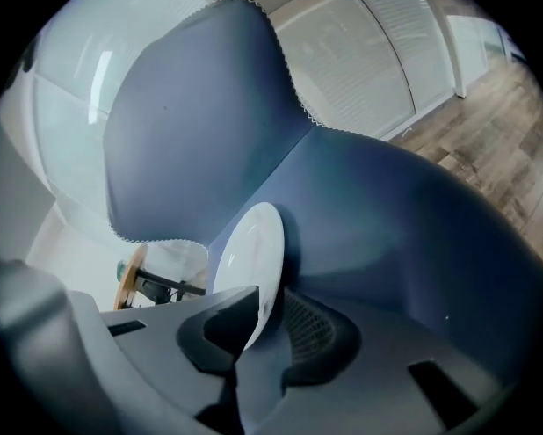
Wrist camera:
Say the depth of the surface at [373, 202]. (Unit: cm)
9.5
Say the depth of the surface at [339, 267]. (Unit: cm)
9.4
Say the depth of the surface at [246, 271]. (Unit: cm)
15.9
Say the depth of the surface at [353, 110]. (Unit: cm)
46.9
Say the depth of the surface at [393, 195]. (Unit: cm)
8.4
Say the depth of the surface at [305, 286]. (Unit: cm)
10.7
Find the depth of the surface at [344, 109]. (Unit: cm)
46.8
